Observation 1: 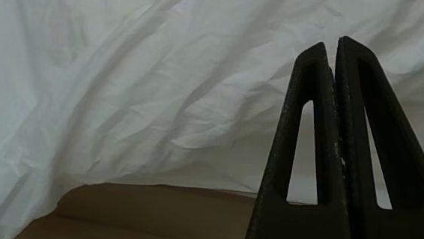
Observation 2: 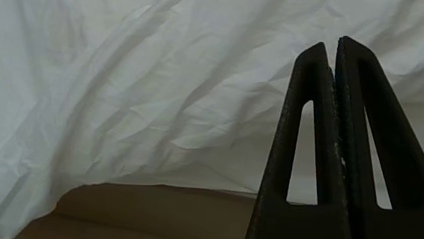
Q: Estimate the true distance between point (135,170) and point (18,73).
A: 18.9 cm
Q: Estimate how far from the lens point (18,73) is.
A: 57.1 cm
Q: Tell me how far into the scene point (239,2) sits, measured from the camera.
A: 37.5 cm
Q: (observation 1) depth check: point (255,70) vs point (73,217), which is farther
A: Point (73,217)
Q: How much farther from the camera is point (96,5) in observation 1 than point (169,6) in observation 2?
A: 13.8 cm
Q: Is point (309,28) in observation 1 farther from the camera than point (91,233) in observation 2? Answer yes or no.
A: No
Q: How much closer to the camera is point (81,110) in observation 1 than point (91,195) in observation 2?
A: 47.4 cm
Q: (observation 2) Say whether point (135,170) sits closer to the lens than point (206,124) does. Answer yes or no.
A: No
